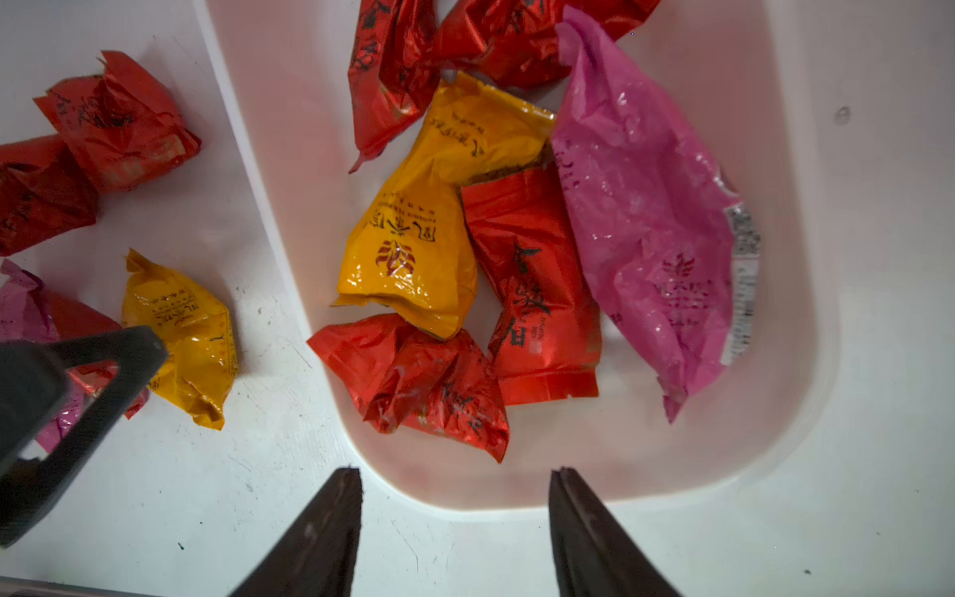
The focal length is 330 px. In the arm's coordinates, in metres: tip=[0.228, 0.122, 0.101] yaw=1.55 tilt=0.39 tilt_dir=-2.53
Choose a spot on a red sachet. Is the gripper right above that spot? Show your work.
Red sachet: pixel (114, 115)
Where the gripper would land: (490, 418)
Offset right in the picture ≈ -0.222 m
Offset up in the picture ≈ 0.130 m
Picture right, in the arm's axes = (cos(yaw), sin(yaw)) = (cos(1.55), sin(1.55)) = (0.021, 1.000)
Picture up, in the arm's axes = (-sin(yaw), cos(yaw)) = (-1.000, 0.021)
Move = offset right · picture right + offset up · picture up = -0.222 · (0.021, 1.000) + 0.130 · (-1.000, 0.021) = (-0.135, -0.219) m
Goal = tip + move = (0.228, 0.122) + (-0.135, -0.219) = (0.093, -0.097) m
Distance to move = √((-0.135)² + (-0.219)²) = 0.257 m
Lined up (within 0.02 m)? 0.257 ≥ 0.02, so no
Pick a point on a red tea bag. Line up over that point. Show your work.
Red tea bag: pixel (393, 81)
Where the gripper would land: (490, 418)
Offset right in the picture ≈ -0.045 m
Offset up in the picture ≈ 0.125 m
Picture right, in the arm's axes = (cos(yaw), sin(yaw)) = (cos(1.55), sin(1.55)) = (0.021, 1.000)
Picture up, in the arm's axes = (-sin(yaw), cos(yaw)) = (-1.000, 0.021)
Move = offset right · picture right + offset up · picture up = -0.045 · (0.021, 1.000) + 0.125 · (-1.000, 0.021) = (-0.126, -0.042) m
Goal = tip + move = (0.228, 0.122) + (-0.126, -0.042) = (0.102, 0.080) m
Distance to move = √((-0.126)² + (-0.042)²) = 0.133 m
Already lined up (within 0.02 m)? 0.133 ≥ 0.02, so no
